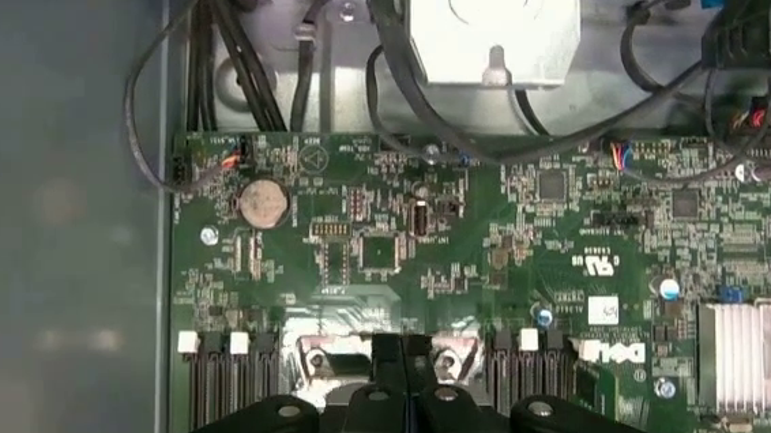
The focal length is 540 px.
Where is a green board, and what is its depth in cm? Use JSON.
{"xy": [489, 259], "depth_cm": 23.0}
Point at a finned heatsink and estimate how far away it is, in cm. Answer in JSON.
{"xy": [753, 345], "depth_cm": 22.0}
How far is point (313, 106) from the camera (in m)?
0.248
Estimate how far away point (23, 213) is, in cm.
12.6
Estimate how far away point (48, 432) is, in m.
0.141
